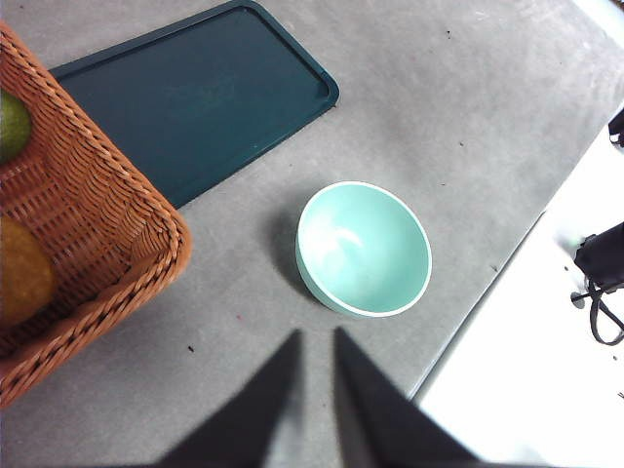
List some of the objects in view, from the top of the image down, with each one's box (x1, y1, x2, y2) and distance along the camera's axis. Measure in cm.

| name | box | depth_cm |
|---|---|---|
| dark green tray | [52, 0, 338, 207] | 42.5 |
| brown wicker basket | [0, 20, 191, 408] | 33.7 |
| green avocado | [0, 90, 31, 164] | 30.8 |
| mint green bowl | [295, 181, 432, 317] | 42.8 |

